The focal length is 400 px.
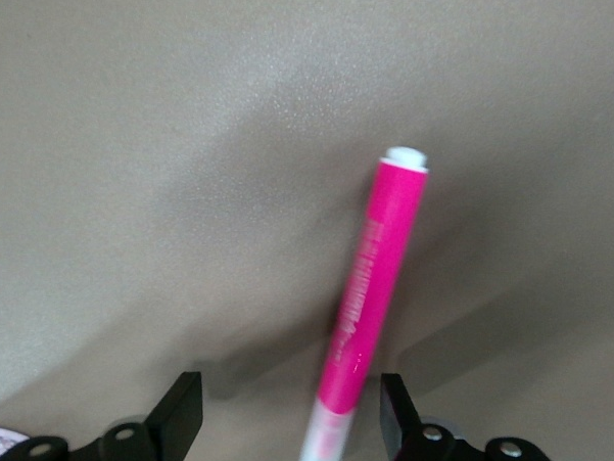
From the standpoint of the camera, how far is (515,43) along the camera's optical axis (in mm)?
118

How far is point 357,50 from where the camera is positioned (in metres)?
0.122

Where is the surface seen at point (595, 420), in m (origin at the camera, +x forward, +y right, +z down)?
(0.146, 0.110, 0.073)

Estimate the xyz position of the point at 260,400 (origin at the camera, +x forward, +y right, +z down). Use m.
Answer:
(0.157, -0.019, 0.068)

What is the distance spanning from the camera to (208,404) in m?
0.159

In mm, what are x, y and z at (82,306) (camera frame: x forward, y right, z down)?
(152, -86, 29)

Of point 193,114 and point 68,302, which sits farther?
point 68,302

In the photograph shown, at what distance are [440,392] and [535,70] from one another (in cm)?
11.7

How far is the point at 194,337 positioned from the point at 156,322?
16 millimetres

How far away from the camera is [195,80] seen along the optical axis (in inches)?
5.05

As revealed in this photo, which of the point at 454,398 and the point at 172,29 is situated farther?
the point at 454,398

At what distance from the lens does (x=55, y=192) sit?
14.2 cm

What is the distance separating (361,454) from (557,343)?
88mm

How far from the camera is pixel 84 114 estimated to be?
0.439 ft

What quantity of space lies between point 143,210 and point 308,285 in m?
0.064

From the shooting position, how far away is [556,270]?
134mm

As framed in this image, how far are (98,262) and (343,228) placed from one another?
9.1 centimetres

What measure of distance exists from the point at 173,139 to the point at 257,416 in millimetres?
112

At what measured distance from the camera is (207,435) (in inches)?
6.42

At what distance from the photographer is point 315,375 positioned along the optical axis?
15.3 centimetres

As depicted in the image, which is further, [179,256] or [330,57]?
[179,256]
